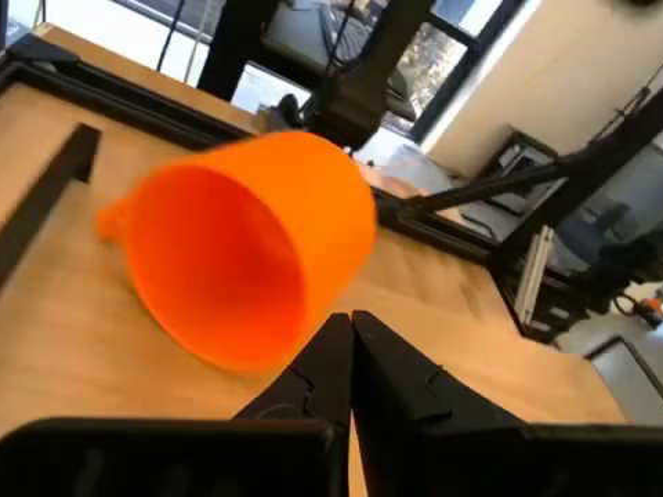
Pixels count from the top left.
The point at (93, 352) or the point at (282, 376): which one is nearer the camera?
point at (282, 376)
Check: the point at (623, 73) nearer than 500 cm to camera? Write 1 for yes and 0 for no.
1
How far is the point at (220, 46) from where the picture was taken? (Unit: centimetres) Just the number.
86.7
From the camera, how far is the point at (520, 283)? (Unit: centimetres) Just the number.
73.0
